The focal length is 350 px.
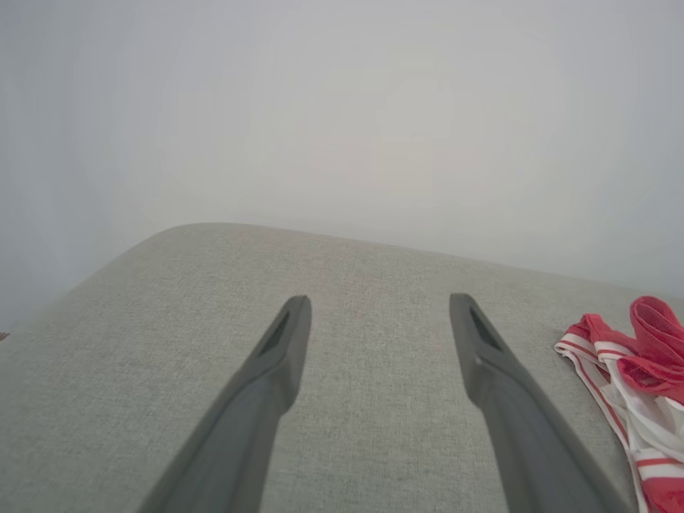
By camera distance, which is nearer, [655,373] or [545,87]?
[655,373]

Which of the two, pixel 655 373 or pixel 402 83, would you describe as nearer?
pixel 655 373

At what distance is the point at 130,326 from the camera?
29.9 cm

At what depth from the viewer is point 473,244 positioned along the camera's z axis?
24.47 inches

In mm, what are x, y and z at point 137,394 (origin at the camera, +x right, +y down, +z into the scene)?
(-133, 90, 243)

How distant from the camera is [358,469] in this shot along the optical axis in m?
0.205

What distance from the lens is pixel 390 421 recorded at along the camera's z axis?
9.03 inches

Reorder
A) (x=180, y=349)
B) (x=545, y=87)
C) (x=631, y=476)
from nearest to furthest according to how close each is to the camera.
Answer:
(x=631, y=476) → (x=180, y=349) → (x=545, y=87)

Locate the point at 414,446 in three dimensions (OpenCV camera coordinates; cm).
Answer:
(4.5, 11.9, 21.6)

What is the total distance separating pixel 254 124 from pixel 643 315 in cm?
55.0

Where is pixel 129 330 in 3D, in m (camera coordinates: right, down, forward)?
(-0.167, 0.058, 0.295)

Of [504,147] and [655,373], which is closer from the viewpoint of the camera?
[655,373]

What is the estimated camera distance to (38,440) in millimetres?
214

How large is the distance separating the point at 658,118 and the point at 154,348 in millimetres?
707

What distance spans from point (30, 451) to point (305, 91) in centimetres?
49.2

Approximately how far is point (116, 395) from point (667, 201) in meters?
0.785

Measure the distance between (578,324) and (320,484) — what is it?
0.247 metres

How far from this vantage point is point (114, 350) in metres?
0.276

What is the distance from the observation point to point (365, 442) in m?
0.218

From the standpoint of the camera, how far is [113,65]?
1.764ft

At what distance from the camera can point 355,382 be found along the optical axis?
0.836 feet

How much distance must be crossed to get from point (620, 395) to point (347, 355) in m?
0.206

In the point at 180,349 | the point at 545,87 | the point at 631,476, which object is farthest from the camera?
the point at 545,87
